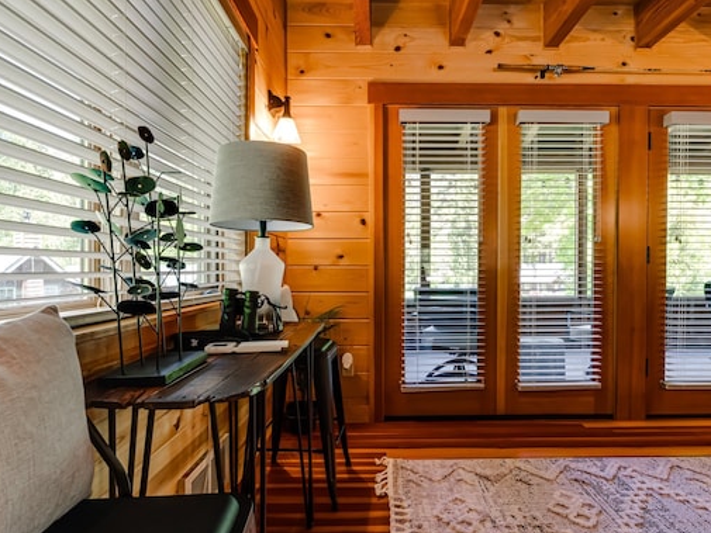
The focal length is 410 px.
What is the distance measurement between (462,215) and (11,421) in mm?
2380

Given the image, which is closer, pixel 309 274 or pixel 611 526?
pixel 611 526

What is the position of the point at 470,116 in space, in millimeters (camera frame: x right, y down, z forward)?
(743, -961, 2617)

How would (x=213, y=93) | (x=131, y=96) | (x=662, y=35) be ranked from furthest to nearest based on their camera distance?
1. (x=662, y=35)
2. (x=213, y=93)
3. (x=131, y=96)

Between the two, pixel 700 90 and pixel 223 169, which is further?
pixel 700 90

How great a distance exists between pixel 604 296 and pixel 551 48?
1667 mm

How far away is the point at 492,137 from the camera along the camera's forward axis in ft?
8.70

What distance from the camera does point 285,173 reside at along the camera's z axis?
149 centimetres

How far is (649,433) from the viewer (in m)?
2.36

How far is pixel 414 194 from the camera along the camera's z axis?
266 cm

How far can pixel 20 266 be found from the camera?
37.7 inches

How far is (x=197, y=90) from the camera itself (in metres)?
1.71

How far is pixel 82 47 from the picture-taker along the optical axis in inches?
42.9

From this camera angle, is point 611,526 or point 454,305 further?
point 454,305

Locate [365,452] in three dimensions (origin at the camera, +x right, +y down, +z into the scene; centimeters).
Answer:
(6, 101, 223)

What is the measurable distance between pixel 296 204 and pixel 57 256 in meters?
0.72

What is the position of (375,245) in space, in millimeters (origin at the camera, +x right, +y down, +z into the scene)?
(133, -134, 2662)

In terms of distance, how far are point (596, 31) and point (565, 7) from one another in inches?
20.0

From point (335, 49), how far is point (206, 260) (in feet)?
5.81

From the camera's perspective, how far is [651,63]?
2.63 meters

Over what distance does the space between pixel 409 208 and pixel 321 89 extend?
3.15 feet

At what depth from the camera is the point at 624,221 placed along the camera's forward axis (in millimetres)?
2567

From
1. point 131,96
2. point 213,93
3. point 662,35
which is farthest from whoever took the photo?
point 662,35
